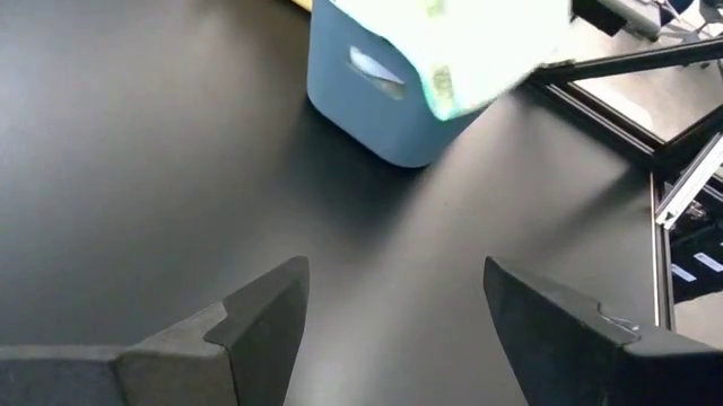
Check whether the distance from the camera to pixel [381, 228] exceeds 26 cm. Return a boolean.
True
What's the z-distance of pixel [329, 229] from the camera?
Pixel [329, 229] appears at a camera distance of 30.4 cm.
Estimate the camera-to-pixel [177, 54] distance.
From the viewpoint of this photo, pixel [177, 54] is 35.3 cm away.
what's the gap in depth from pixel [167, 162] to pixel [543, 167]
Compared with pixel [167, 162], pixel [543, 167] is farther from the lens by 15.9 cm.
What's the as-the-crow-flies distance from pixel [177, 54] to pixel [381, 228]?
As the crow flies, pixel [177, 54] to pixel [381, 228] is 26.0 cm.
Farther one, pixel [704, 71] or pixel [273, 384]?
Of the two, pixel [704, 71] and pixel [273, 384], the farther is pixel [704, 71].
